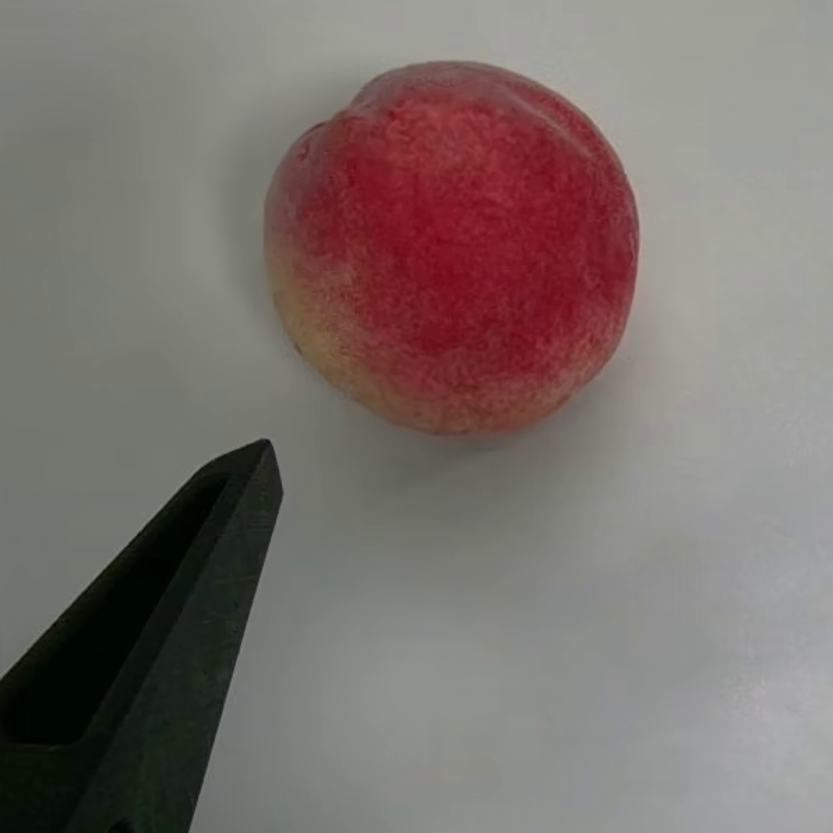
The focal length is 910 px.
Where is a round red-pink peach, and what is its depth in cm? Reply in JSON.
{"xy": [451, 246], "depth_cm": 14.9}
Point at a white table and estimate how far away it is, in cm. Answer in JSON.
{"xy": [761, 699], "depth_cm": 23.9}
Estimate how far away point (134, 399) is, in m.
0.226
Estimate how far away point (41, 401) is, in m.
0.225
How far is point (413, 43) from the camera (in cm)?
23.0
